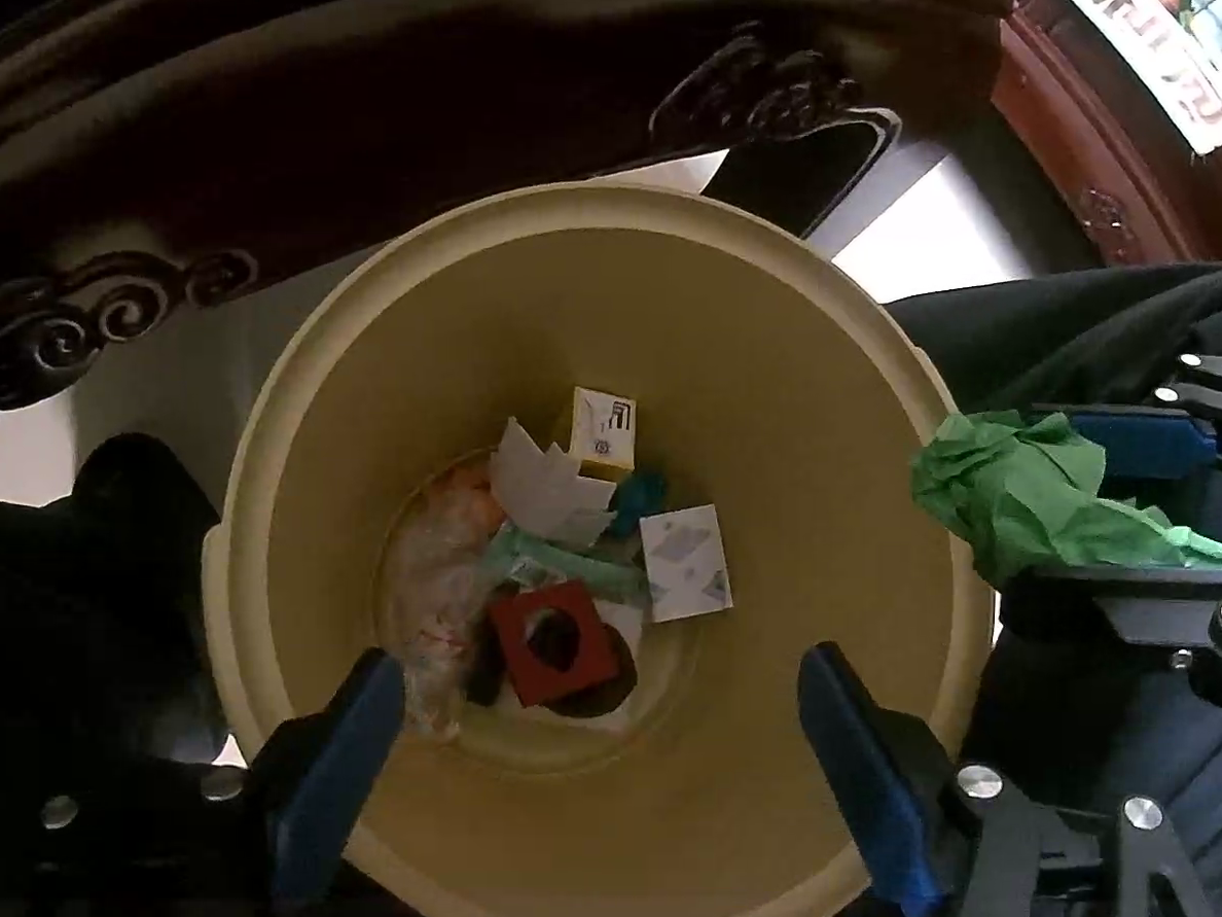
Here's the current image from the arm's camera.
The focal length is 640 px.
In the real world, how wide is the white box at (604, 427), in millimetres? 37 millimetres
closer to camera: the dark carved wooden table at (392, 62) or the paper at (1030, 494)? The paper
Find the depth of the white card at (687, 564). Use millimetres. 420 millimetres
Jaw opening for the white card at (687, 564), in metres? 0.053 metres
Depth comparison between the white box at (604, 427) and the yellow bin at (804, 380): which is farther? The white box
